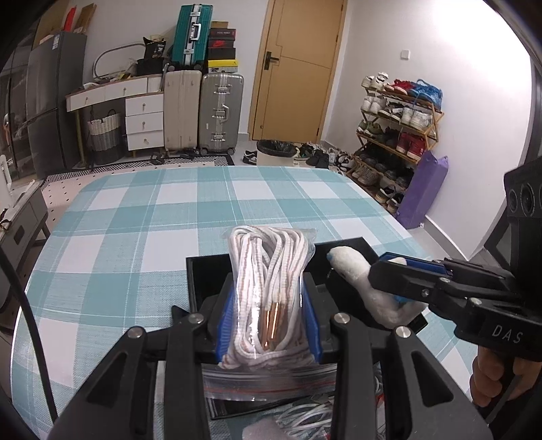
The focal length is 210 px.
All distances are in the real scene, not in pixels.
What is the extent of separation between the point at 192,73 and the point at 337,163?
153.8 centimetres

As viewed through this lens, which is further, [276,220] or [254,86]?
[254,86]

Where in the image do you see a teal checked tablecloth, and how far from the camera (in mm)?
[142,237], 254 mm

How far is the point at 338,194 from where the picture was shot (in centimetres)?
44.8

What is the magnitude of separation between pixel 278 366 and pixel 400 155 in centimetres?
150.9

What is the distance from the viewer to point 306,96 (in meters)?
2.038

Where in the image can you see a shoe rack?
(396, 125)

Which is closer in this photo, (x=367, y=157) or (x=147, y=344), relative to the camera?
(x=147, y=344)

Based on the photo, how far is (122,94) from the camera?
3.590 feet

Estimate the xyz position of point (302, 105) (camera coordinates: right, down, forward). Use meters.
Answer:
(0.376, -1.383, 2.099)

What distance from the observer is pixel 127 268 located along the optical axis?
20.8 cm

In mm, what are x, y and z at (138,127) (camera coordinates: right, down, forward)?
(-1093, -816, 1334)

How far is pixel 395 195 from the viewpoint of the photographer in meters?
1.336

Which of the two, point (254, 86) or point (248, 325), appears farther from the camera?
point (254, 86)

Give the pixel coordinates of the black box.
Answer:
(206, 270)

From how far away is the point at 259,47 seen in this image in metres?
1.535

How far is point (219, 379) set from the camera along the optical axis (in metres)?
0.089

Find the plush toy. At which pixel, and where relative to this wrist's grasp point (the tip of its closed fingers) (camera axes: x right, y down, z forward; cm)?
(356, 274), offset (6.1, 0.0, 0.6)

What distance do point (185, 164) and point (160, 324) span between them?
1.537m

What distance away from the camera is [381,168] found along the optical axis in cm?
138.0

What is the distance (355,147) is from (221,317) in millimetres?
2251
